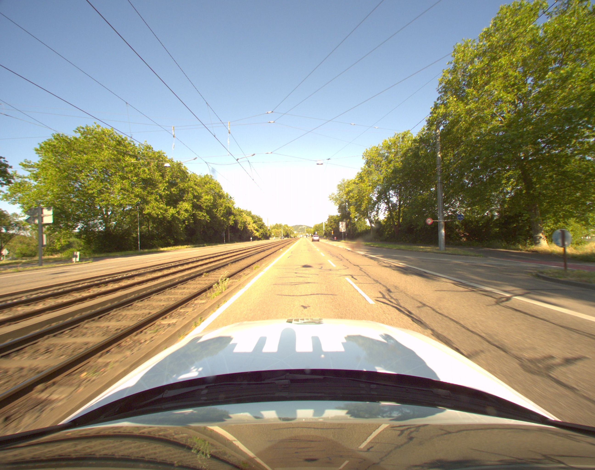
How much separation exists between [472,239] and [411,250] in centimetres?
1216

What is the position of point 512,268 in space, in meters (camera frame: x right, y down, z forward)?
(8.79, 1.45, 9.29)

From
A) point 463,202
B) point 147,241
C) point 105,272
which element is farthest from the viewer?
point 147,241

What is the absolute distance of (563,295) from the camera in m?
5.25

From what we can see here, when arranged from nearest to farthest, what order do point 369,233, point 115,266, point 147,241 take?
1. point 115,266
2. point 147,241
3. point 369,233

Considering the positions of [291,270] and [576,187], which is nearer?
[291,270]

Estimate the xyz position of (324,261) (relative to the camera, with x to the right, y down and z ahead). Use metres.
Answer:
(1.34, 1.64, 13.25)

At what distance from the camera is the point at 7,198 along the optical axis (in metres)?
26.8

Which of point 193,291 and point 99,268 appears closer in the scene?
point 193,291

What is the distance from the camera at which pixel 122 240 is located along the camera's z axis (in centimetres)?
3583

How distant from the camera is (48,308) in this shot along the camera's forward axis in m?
5.21

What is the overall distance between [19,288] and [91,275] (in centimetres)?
276

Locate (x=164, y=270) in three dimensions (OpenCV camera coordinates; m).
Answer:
(-7.38, 1.95, 11.93)

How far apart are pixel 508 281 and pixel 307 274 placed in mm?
6460

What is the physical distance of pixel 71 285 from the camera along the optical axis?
7.92 meters

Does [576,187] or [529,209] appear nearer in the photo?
[576,187]

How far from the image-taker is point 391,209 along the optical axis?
35.1m

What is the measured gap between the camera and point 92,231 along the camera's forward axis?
103 ft

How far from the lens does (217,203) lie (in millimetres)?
56066

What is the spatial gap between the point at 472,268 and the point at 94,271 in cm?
1875

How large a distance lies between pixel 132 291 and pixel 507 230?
31.2 metres

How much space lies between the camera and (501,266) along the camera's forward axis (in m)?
10.1

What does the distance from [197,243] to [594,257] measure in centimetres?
5934
